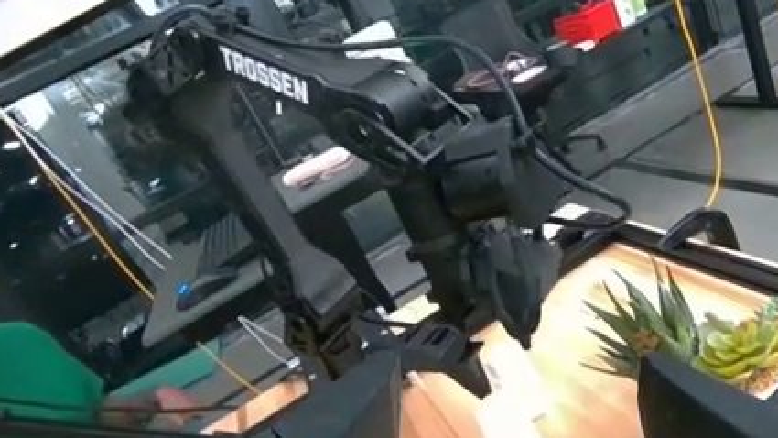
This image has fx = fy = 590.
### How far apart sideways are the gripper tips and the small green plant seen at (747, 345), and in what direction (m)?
0.173 m right

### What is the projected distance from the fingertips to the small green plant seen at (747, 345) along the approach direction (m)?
approximately 0.258 m

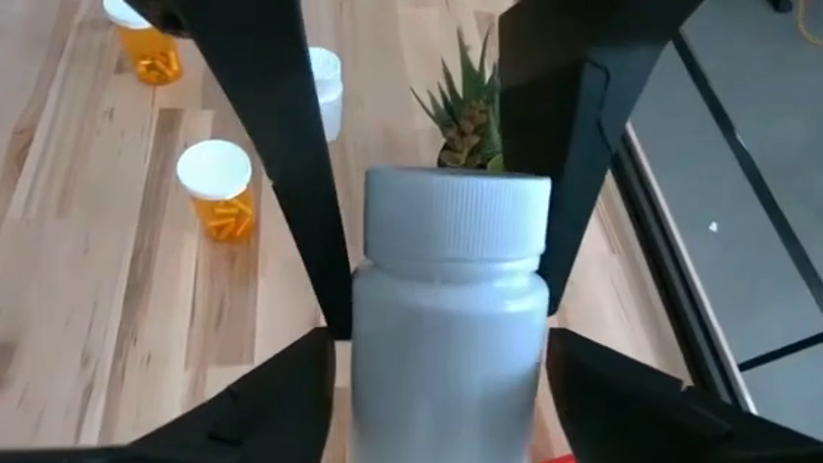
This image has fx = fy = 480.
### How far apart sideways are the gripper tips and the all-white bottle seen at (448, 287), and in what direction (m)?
0.003 m left

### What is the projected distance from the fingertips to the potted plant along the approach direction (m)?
approximately 0.252 m

